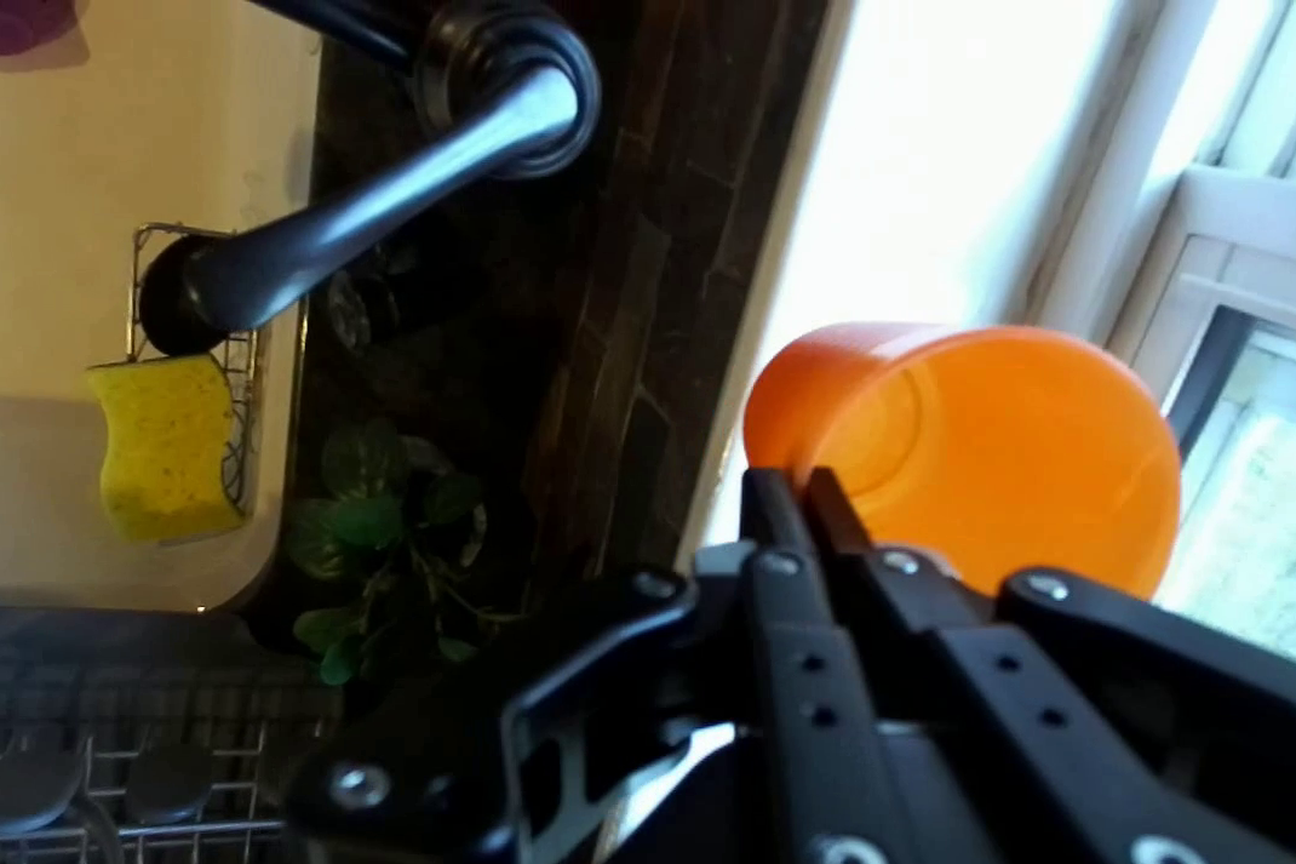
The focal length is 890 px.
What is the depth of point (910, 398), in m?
0.21
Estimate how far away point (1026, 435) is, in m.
0.20
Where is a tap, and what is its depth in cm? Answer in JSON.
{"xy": [497, 62], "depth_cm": 24.1}
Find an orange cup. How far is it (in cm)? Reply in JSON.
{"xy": [986, 432], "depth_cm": 20.3}
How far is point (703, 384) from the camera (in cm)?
33.8
